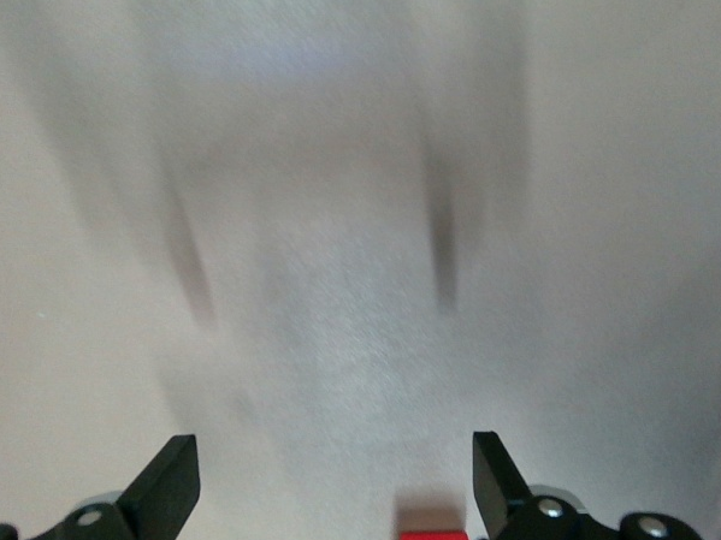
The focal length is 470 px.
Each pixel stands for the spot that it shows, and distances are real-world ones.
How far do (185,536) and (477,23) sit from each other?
0.26m

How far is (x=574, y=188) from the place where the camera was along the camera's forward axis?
17.2cm

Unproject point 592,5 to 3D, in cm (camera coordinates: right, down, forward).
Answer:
(7.5, -8.5, 14.8)

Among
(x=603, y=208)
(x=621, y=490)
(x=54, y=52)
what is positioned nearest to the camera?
(x=54, y=52)

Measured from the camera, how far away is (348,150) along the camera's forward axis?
16.2 centimetres

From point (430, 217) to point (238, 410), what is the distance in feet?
0.38

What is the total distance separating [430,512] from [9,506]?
19.9 cm

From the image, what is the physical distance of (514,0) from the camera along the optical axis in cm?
14.6

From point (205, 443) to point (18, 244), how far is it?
110 mm

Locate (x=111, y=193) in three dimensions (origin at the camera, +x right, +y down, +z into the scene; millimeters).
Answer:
(-87, -27, 162)

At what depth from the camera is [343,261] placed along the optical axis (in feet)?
0.58

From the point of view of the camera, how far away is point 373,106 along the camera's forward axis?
15.6cm

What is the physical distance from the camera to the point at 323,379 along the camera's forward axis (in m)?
0.20

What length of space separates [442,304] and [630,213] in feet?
0.26

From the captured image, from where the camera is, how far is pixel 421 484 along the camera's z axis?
0.23m

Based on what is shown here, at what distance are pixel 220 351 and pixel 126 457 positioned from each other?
7.2cm

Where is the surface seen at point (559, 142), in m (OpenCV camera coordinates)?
(0.071, -0.046, 0.165)

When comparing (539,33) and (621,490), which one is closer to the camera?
(539,33)

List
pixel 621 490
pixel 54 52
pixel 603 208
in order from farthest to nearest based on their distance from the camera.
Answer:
pixel 621 490, pixel 603 208, pixel 54 52

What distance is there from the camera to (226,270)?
0.18m

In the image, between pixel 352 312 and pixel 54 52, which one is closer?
pixel 54 52

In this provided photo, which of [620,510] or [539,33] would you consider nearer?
[539,33]

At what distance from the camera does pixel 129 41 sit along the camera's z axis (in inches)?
5.67
